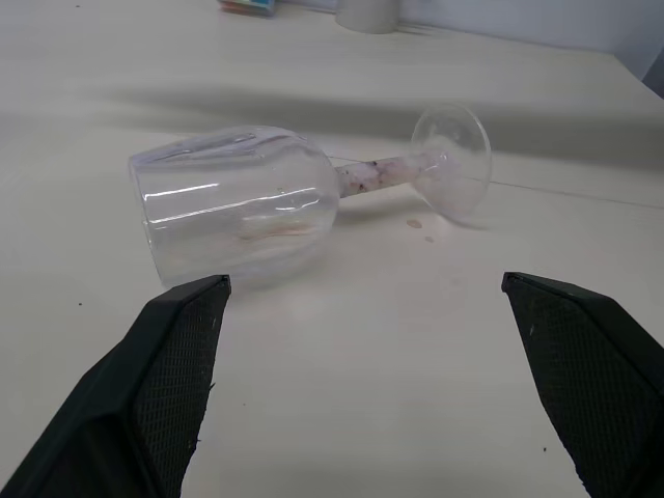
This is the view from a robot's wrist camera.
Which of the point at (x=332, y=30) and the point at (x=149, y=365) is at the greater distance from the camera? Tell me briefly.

The more distant is the point at (x=332, y=30).

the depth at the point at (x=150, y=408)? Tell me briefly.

The camera is 0.062 metres from the point at (x=150, y=408).

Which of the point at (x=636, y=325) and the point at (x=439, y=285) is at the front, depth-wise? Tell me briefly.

Closer: the point at (x=636, y=325)

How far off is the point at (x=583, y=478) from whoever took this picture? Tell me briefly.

I'd estimate 0.073 metres.

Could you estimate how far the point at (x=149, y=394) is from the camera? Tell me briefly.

0.062 metres, roughly.

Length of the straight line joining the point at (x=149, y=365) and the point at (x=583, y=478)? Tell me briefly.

Best guess: 0.078 metres.

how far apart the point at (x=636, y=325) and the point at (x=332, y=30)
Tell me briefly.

About 0.600 metres apart.

